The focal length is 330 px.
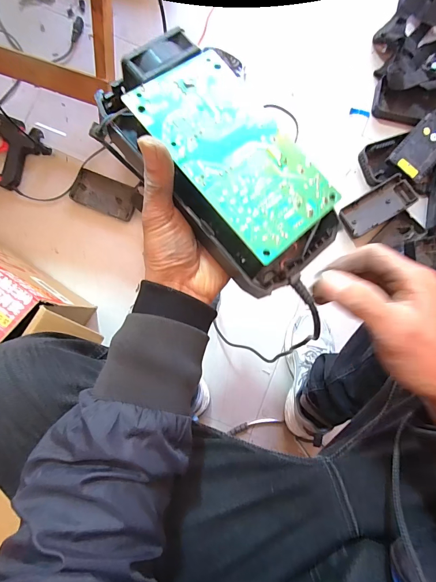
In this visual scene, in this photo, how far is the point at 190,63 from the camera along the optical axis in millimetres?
253

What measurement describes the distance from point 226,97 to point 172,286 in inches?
6.08

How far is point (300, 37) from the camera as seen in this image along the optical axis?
85.2 centimetres

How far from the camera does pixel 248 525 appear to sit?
31.0cm

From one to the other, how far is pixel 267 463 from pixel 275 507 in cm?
3.9

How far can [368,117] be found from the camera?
821 mm

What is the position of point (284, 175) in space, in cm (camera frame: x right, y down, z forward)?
(5.1, -8.9, 25.1)

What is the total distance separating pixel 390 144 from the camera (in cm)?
78.2

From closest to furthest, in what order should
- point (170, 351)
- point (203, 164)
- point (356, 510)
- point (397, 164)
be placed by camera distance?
point (203, 164) < point (170, 351) < point (356, 510) < point (397, 164)

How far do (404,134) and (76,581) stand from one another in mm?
965

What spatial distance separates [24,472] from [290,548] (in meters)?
0.24

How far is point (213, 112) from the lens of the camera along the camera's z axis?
249mm

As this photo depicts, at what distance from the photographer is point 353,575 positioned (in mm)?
279

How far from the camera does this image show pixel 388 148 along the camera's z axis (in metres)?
0.79

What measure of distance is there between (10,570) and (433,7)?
123.4cm

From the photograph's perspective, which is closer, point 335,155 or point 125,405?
point 125,405

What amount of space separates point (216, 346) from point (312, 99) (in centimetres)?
67.0

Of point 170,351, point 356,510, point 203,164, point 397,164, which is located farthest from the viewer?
point 397,164

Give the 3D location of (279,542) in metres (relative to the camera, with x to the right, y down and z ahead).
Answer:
(0.058, 0.236, 0.307)

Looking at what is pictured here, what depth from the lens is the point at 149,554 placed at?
239mm

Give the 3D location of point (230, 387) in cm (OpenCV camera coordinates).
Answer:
(3.0, 23.3, 79.0)

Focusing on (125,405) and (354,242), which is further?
(354,242)

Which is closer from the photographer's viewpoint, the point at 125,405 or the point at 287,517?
the point at 125,405
